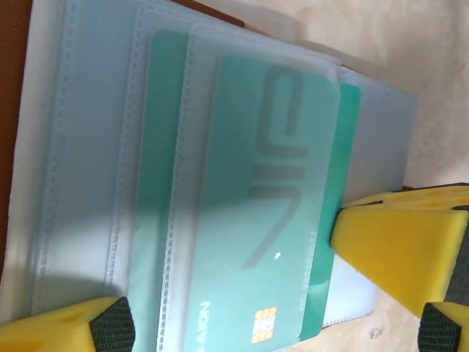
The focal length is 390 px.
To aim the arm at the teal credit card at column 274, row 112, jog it 0 centimeters to the left and 4 centimeters up.
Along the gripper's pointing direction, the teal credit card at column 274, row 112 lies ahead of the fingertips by 3 centimeters.
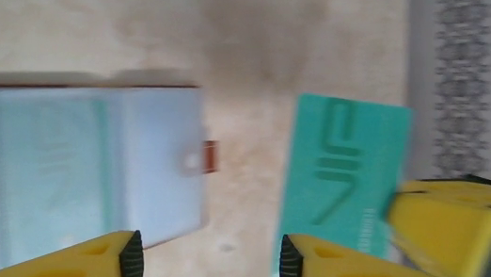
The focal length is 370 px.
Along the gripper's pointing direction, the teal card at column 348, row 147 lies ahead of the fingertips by 7 centimeters.
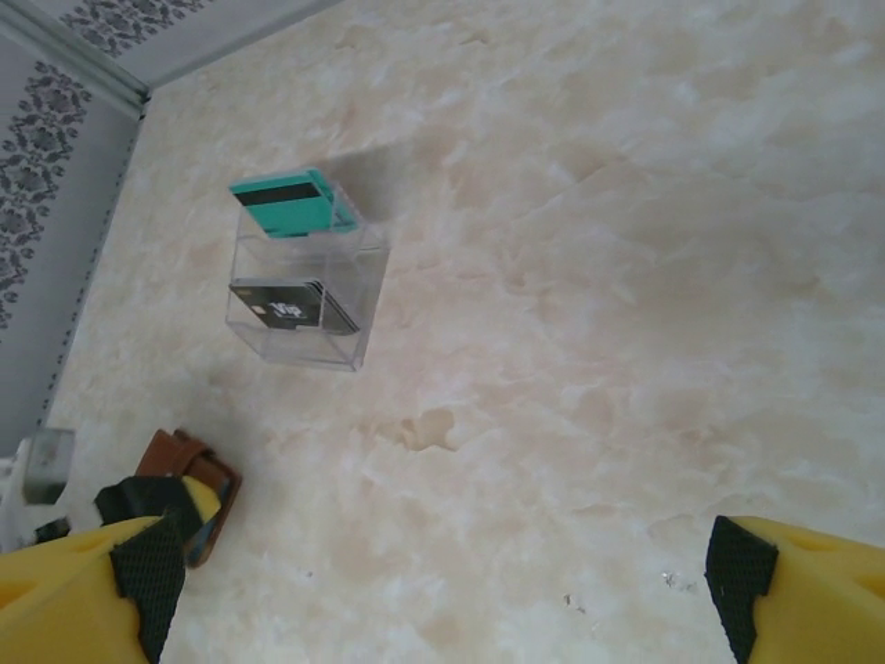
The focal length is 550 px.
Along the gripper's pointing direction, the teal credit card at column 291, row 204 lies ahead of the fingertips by 33 centimeters.
